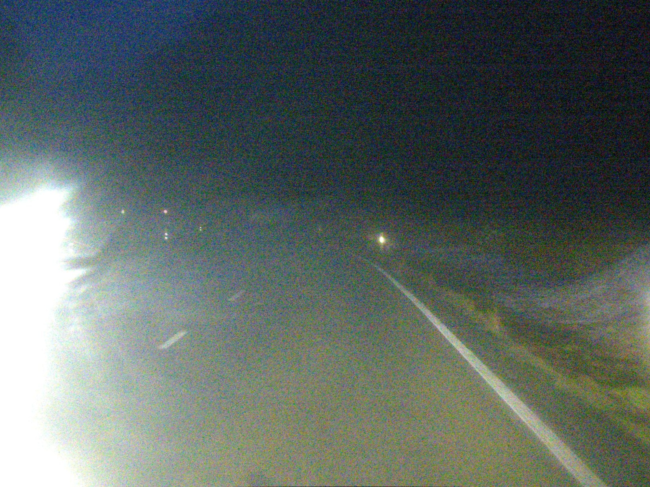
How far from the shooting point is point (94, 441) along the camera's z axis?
9.84m

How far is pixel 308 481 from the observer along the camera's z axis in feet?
27.6

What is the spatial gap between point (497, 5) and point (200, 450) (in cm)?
3208

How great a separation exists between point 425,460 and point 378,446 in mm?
567

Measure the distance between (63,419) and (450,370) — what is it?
4772 millimetres

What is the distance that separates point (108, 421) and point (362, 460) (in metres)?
2.83

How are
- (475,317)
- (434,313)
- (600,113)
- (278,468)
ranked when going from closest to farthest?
(278,468) < (475,317) < (434,313) < (600,113)

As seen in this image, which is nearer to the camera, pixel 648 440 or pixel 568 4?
pixel 648 440

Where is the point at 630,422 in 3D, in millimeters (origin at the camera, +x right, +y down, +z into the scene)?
(2193, 1279, 9983)

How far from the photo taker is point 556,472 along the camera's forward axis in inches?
337

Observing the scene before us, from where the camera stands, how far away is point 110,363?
49.7 ft

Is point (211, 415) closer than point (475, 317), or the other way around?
point (211, 415)

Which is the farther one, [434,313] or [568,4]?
[568,4]

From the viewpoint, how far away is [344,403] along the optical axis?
11614 millimetres

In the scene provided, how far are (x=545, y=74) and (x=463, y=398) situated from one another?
3369cm

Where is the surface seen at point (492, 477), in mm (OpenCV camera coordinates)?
(1019, 1417, 8474)

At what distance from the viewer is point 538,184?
52781mm

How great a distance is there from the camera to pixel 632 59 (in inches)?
1236

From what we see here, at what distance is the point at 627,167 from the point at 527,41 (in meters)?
5.00

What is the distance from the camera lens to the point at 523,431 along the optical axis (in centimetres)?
1025

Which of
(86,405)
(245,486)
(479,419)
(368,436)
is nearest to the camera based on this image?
(245,486)

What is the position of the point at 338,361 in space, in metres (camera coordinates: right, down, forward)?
(0.14, 1.30, 15.41)

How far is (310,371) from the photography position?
14082mm
